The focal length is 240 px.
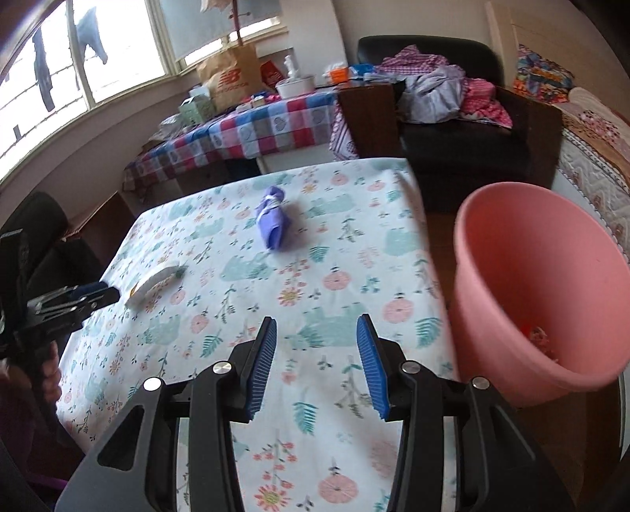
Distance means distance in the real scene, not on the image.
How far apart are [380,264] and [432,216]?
0.84 meters

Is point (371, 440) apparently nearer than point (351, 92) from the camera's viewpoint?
Yes

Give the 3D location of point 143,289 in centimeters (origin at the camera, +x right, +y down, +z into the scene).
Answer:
(-21.3, 3.7, 24.2)

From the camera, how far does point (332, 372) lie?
0.499 ft

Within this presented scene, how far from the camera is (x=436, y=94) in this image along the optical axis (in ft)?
2.20

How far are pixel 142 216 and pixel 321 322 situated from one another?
0.47 metres

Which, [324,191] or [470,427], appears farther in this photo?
[324,191]

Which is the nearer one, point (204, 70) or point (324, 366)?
point (324, 366)

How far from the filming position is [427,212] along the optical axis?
2.967 ft

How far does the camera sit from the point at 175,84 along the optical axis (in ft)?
4.04

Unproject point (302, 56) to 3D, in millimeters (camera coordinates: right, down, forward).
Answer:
(-80, -1143, 1005)

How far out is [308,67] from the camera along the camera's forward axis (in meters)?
1.05

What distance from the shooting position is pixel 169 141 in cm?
98.2

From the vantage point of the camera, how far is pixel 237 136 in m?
0.86

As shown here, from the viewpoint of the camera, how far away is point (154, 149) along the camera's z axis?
3.254 feet

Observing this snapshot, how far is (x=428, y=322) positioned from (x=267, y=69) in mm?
1628

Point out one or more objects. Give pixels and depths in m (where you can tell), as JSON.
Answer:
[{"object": "dark chair", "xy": [35, 220]}, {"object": "black armchair", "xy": [472, 130], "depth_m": 0.677}, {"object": "wrapper", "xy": [156, 282], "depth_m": 0.251}, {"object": "pink bucket", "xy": [531, 284]}]
